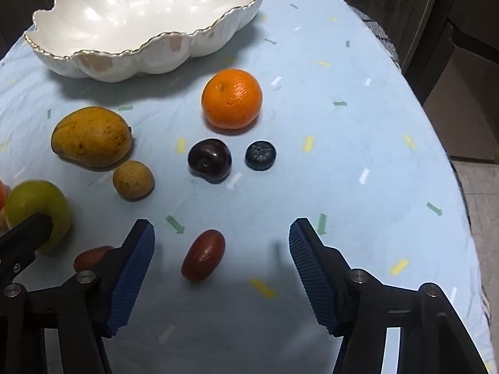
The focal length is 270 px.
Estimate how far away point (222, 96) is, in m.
0.188
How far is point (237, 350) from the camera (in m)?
0.118
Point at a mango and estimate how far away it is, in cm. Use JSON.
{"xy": [92, 136], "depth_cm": 17.3}
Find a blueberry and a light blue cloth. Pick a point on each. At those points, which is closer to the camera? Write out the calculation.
Blueberry: pixel (259, 158), depth ≈ 18.2 cm
Light blue cloth: pixel (194, 351), depth ≈ 11.9 cm
Comparison: 11.9 < 18.2
Closer to the camera: light blue cloth
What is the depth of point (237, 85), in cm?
18.8
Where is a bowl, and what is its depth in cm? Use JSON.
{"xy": [141, 18], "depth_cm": 32.3}
